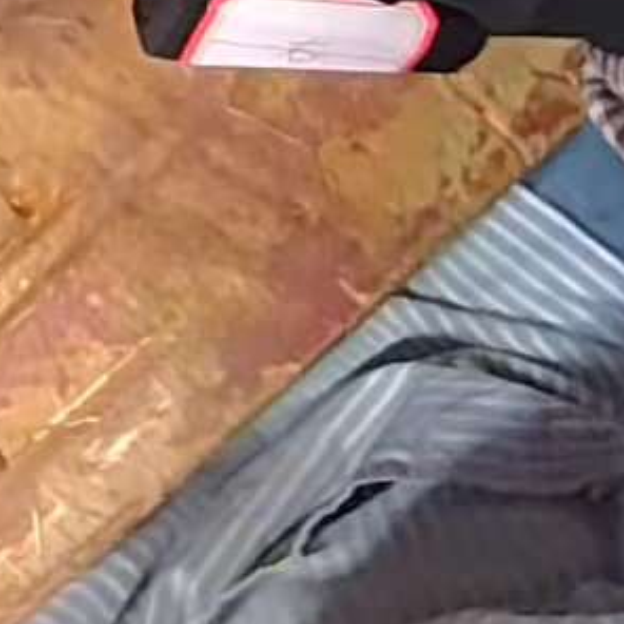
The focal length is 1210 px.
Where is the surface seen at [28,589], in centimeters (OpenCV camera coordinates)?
(-8.0, 7.8, 34.5)

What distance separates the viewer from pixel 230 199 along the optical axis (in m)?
0.326

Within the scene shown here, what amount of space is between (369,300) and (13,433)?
10.6cm

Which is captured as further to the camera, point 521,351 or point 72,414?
point 521,351

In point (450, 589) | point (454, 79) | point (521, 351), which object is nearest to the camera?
point (454, 79)

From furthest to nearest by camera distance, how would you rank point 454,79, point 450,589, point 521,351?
point 521,351 > point 450,589 > point 454,79

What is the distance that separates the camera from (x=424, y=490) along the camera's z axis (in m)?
0.437

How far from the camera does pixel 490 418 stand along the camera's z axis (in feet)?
1.510

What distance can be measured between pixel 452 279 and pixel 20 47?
0.257 meters

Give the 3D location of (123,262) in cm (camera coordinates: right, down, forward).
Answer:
(-5.1, -1.4, 33.0)

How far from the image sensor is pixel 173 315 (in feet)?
1.087

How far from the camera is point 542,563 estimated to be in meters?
0.411

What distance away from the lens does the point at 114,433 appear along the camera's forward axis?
336mm

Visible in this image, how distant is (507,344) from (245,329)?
0.634 feet

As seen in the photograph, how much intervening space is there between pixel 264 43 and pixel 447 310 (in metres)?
0.287

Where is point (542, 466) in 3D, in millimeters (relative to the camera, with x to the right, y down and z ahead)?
(83, 56, 443)

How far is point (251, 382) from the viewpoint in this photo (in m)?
0.333

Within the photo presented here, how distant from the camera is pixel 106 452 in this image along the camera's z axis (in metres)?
0.338

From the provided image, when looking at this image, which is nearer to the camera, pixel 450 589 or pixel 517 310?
pixel 450 589

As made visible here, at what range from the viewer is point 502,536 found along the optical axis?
42.8 centimetres

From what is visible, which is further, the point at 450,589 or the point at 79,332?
the point at 450,589

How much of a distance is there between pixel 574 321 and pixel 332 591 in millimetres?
154
